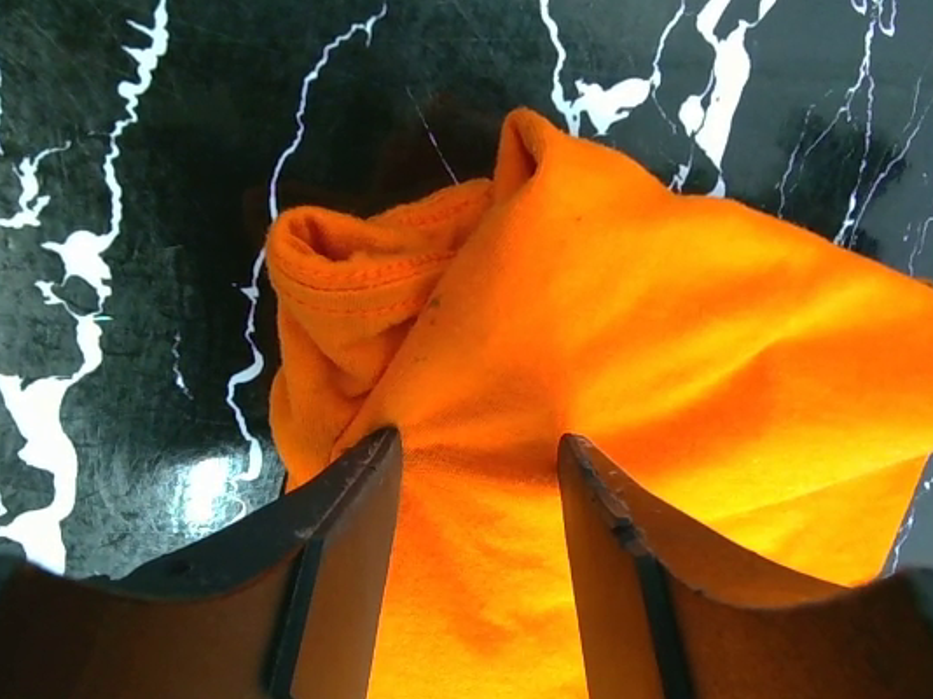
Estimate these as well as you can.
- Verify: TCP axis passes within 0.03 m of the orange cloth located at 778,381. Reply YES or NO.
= NO
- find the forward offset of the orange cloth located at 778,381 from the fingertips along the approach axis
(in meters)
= 0.022
